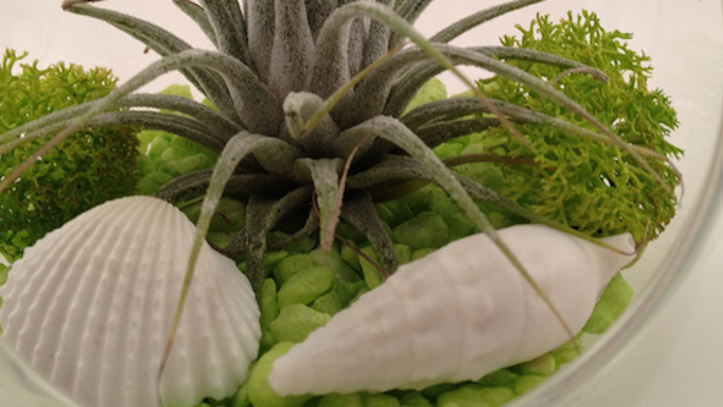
Whats the length of the white seashell at column 456, row 313
43 mm
I need the width of the white seashell at column 456, row 313.
15 mm
What's the actual width across the lime green moss clump at column 576, row 159?
30 mm
